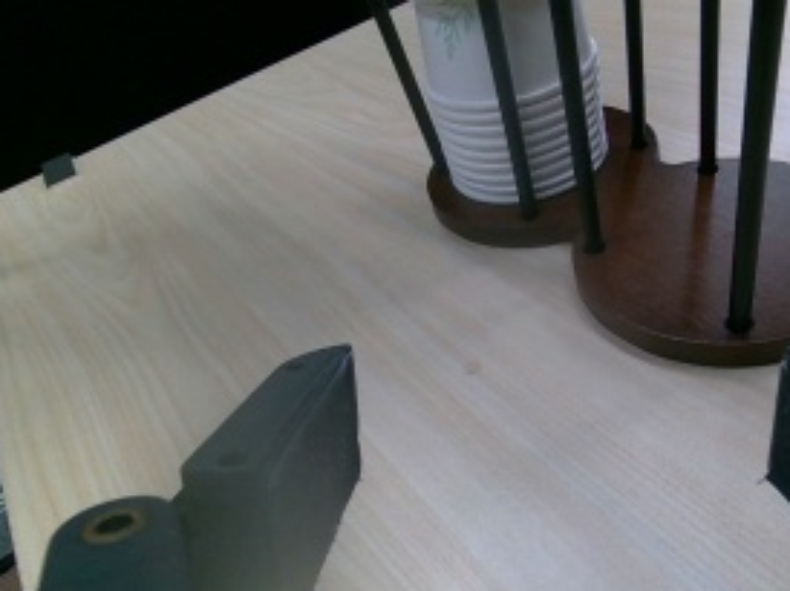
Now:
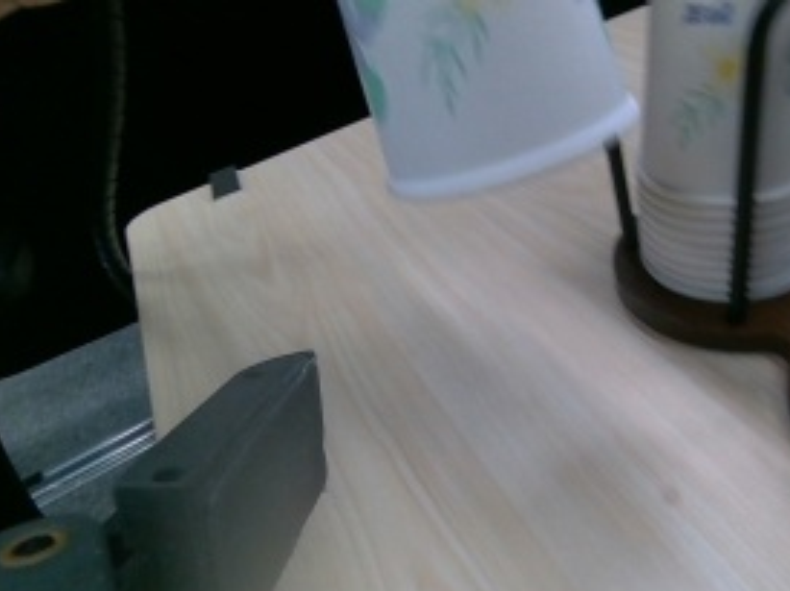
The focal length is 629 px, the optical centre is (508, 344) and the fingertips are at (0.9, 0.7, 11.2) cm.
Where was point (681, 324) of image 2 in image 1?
[487, 229]
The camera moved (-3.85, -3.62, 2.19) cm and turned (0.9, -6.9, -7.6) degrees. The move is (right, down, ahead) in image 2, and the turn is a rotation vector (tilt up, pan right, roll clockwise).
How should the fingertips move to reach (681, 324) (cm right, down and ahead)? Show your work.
Same point in image 1: (487, 229)
Lens distortion: small
Corrected for the turn = (487, 229) rotated by (-0.9, 6.9, 7.6) degrees = (577, 242)
Disparity in x = 577 − 681 = -104 px
Pixels from centre = 577 − 508 = 69 px
Depth = (focal length × move right − pixels from centre × move ahead) / disparity = (629 × (-3.85) − 69 × 2.19) / (-104) = (-2421.65 − 151.11) / (-104) = -2572.76 / (-104) = 24.7 cm
Right of the camera = (x − centre x) × depth / focal length = (681 − 508) × 24.7 / 629 = 6.8 cm
Down from the camera = (y − centre y) × depth / focal length = (324 − 344) × 24.7 / 629 = -0.8 cm
Offset = (right, down, depth) − fingertips = (6.8, -0.8, 24.7) − (0.9, 0.7, 11.2) = (5.9, -1.5, 13.5) cm
Would the fingertips close on that exact spot? no
